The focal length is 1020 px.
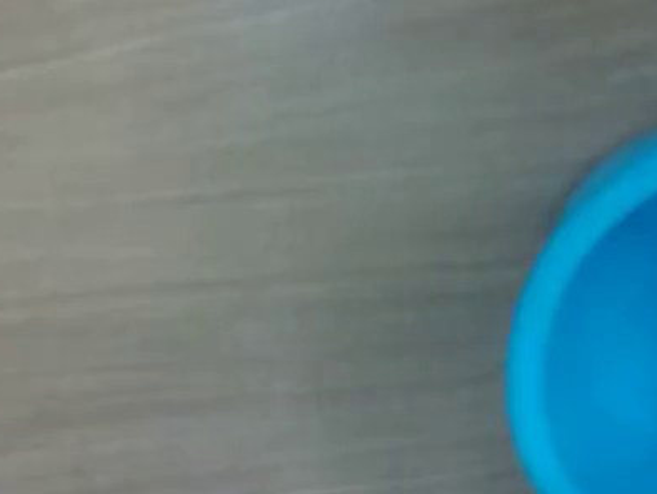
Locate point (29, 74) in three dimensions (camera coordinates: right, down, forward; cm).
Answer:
(-8.0, -4.6, 28.0)

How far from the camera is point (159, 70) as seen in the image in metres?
0.274

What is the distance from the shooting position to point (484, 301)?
0.895 feet

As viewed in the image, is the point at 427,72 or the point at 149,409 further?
the point at 149,409

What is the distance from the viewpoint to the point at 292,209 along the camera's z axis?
0.906 feet

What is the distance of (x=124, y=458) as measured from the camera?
30.5 cm

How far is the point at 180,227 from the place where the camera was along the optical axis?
28.3 centimetres

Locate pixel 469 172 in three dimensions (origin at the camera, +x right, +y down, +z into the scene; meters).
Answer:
(0.037, -0.019, 0.265)

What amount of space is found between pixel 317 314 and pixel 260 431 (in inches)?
1.57

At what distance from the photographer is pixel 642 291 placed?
0.848 feet

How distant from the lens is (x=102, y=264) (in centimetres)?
29.0

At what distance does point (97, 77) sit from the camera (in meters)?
0.277

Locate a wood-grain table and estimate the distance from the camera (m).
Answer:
(179, 187), 0.281 m

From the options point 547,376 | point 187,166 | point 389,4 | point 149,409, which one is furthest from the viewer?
point 149,409

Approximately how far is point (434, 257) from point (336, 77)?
54 millimetres

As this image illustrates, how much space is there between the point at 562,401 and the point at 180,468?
0.404ft

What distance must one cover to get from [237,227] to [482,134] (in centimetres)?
7.1
